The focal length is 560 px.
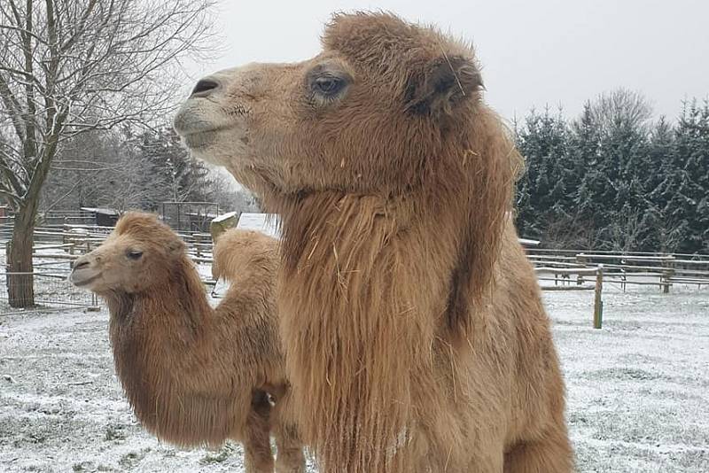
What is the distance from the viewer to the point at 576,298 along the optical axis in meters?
17.3

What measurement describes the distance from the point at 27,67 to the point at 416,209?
13982 mm

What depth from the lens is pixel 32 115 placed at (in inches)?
473

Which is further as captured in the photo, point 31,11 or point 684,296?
point 684,296

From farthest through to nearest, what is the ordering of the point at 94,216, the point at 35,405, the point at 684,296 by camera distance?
the point at 94,216 → the point at 684,296 → the point at 35,405

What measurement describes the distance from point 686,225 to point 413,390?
1141 inches

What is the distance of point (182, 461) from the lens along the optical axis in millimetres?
5547

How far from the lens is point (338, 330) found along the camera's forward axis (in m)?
1.74

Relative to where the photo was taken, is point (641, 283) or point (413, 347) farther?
point (641, 283)

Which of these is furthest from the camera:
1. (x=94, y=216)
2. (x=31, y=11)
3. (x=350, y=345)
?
(x=94, y=216)

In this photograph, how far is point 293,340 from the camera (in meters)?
1.87

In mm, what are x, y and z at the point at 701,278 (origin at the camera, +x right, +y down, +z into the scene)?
(12991, 1576, 20891)

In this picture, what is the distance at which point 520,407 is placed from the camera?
2.47 meters

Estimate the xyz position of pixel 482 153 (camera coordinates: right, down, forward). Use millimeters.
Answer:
(408, -264, 1777)

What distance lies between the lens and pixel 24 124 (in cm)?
1309

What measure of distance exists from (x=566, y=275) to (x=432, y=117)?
60.6ft

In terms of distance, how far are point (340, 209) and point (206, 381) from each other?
2809mm

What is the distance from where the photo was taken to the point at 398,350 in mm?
1712

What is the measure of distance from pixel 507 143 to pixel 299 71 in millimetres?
743

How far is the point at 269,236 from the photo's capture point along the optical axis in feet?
18.8

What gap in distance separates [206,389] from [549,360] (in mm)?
2529

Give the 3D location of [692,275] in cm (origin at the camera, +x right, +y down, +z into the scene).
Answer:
(1340, 153, 2211)

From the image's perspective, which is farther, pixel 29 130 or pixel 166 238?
pixel 29 130
